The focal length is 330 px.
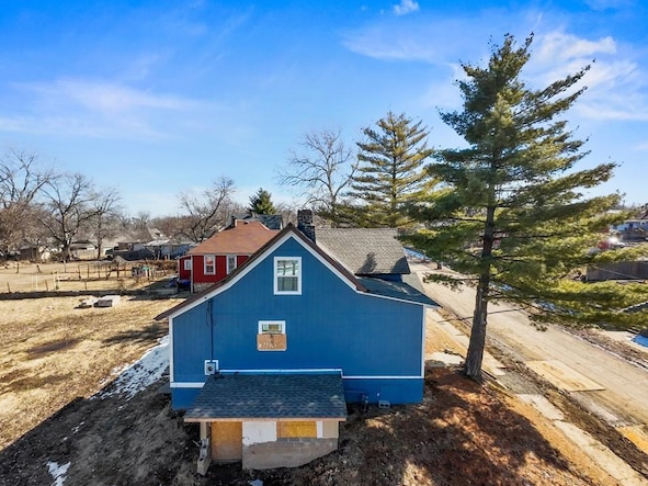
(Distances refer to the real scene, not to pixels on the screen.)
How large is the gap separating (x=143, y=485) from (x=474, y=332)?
38.6 feet

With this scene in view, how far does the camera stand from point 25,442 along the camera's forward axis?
1093 centimetres

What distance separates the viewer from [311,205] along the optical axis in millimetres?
36800

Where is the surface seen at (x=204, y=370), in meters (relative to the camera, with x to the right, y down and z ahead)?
(-3.94, 4.22, 11.08)

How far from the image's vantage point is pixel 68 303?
84.7ft

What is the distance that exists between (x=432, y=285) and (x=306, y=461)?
940 inches

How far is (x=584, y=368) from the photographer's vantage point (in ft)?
49.1

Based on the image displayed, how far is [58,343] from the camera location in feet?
59.6

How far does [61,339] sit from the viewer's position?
61.5ft

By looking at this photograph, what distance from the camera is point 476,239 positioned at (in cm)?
1232

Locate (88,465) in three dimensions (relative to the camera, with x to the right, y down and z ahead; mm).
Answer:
(-6869, 6500, 9775)

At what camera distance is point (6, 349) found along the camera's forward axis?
17546 mm

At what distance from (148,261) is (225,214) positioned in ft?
62.4

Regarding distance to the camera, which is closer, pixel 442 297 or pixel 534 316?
pixel 534 316

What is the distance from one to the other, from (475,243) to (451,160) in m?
3.37

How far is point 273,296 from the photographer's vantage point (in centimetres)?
1098

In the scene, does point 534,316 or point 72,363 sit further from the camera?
point 72,363

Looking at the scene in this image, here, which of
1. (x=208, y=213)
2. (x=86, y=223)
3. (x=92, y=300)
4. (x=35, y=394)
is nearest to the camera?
(x=35, y=394)

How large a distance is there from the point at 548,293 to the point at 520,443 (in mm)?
4701

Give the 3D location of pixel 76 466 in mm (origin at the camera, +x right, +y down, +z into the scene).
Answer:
(-7233, 6543, 9794)

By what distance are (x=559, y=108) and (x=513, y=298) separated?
649cm

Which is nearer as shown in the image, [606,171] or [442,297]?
[606,171]

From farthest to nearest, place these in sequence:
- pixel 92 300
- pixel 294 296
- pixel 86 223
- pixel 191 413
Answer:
pixel 86 223, pixel 92 300, pixel 294 296, pixel 191 413
